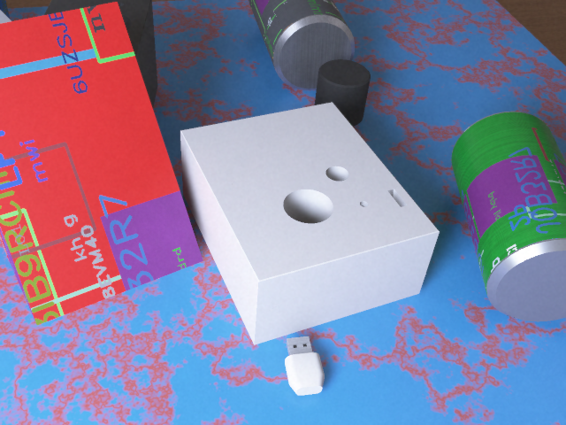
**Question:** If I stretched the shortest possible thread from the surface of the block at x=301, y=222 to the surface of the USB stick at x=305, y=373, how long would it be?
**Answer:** around 0.7 centimetres

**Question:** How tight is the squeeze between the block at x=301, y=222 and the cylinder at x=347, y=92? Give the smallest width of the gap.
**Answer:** around 4.4 centimetres

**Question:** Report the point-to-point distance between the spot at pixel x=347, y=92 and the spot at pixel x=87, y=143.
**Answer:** around 19.9 centimetres

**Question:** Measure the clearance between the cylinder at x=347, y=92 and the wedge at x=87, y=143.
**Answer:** around 14.4 centimetres

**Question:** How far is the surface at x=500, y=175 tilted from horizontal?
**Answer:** around 40°

